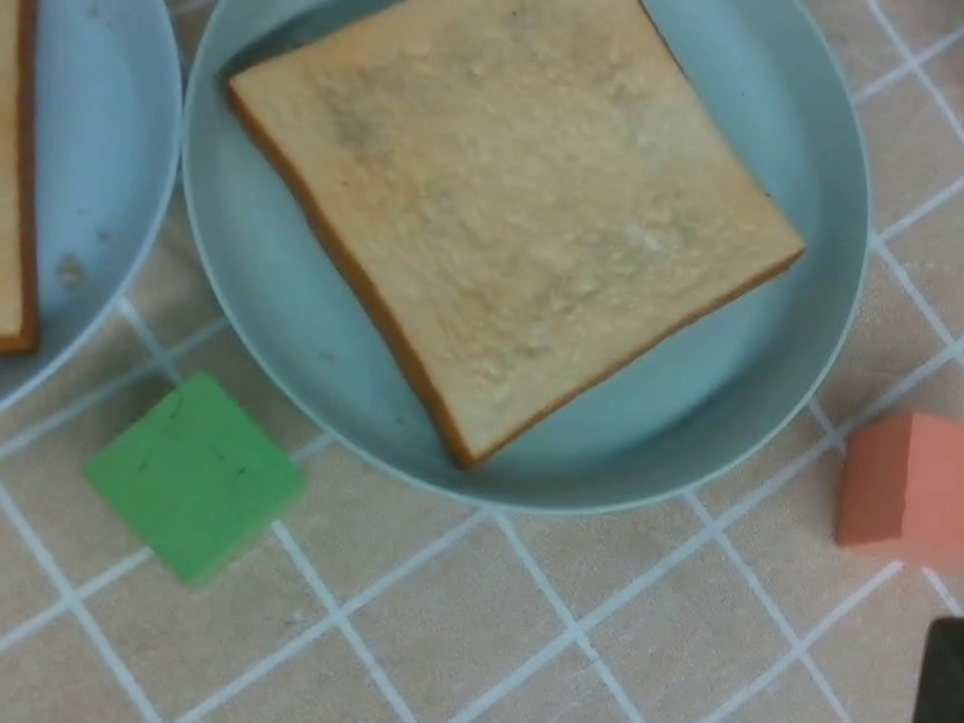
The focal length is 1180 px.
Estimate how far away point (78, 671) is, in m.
0.28
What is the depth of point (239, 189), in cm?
30.8
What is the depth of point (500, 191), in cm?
31.0
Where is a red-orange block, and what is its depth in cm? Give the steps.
Position in the image: (933, 507)
Endpoints: (926, 566), (948, 420)
Size in the image = √((948 − 926)² + (566 − 420)²) = 148 px
True size ≈ 4.0 cm
Distance = focal length × true size / size in the image = 1180 × 4.0 / 148 = 31.9 cm
